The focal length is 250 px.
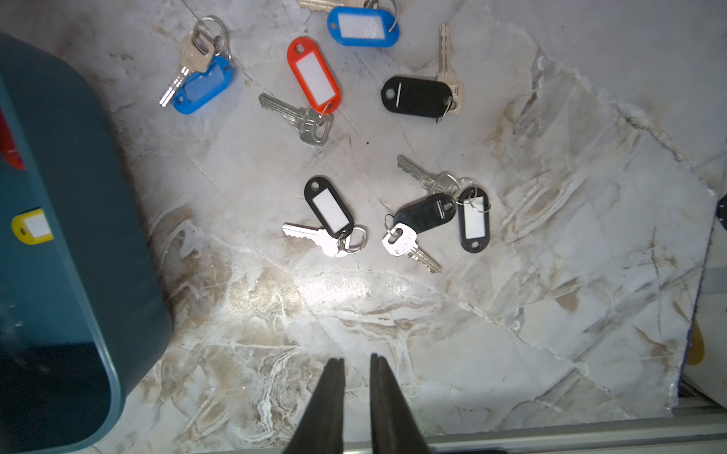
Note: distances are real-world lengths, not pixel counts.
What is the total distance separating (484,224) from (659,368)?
0.698 feet

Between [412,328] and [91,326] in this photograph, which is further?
[412,328]

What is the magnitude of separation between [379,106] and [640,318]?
274 millimetres

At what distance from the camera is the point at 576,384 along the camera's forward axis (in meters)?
0.231

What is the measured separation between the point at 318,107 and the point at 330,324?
0.520ft

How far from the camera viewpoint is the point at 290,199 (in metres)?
0.193

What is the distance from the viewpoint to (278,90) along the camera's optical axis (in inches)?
6.98

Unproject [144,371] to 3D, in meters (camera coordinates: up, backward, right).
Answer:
(-0.089, -0.167, -0.141)

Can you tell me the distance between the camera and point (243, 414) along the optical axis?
23.5 cm

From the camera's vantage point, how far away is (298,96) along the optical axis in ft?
0.584

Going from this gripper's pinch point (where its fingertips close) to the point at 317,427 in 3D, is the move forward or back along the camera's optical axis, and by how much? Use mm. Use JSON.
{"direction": "back", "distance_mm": 32}

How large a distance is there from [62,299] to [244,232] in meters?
0.159

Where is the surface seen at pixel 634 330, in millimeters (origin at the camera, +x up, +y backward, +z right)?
(-84, -220, 239)

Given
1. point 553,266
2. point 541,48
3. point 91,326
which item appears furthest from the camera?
point 553,266

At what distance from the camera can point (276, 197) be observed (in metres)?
0.193

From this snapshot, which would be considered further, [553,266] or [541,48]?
[553,266]

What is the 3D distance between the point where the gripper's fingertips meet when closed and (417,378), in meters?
0.162

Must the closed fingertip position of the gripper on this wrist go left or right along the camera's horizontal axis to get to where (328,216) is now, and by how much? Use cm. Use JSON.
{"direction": "left", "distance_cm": 2.3}

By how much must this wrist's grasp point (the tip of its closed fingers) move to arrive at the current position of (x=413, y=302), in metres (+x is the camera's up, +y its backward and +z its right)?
(-0.008, -0.117, 0.045)

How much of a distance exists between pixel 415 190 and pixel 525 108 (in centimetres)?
9.3

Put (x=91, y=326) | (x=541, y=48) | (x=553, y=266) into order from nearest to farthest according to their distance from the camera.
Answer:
(x=91, y=326) < (x=541, y=48) < (x=553, y=266)

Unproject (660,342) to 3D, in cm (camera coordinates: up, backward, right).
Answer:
(-9.4, -22.2, 26.4)

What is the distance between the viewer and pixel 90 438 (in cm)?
15.8

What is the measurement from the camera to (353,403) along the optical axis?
233 mm

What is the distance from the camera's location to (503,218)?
19.8 centimetres

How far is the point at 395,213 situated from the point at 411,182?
2.4 centimetres

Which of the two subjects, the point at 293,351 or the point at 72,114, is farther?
the point at 293,351
